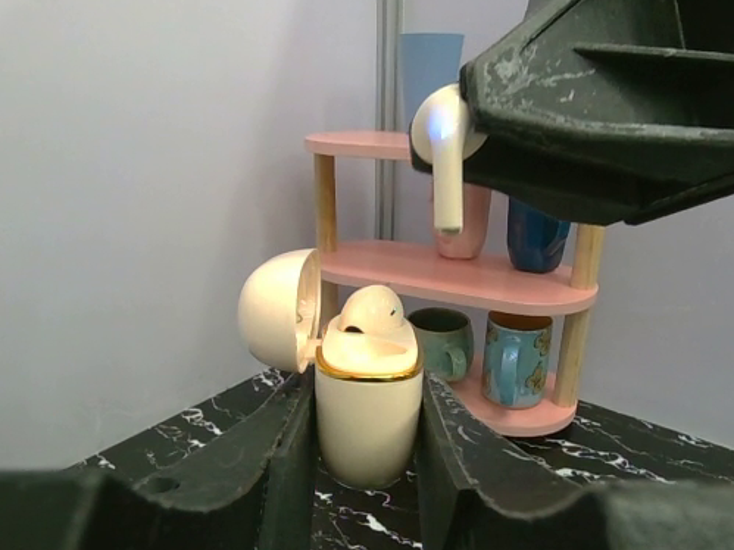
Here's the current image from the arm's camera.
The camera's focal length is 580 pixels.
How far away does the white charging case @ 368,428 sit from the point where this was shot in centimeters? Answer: 10.9 centimetres
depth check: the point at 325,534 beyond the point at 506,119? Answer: Yep
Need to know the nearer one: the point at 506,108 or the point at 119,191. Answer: The point at 506,108
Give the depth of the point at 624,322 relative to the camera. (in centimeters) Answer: 82.1 centimetres
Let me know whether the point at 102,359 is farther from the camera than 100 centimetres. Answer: Nope
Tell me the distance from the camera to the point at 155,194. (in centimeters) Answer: 69.5 centimetres
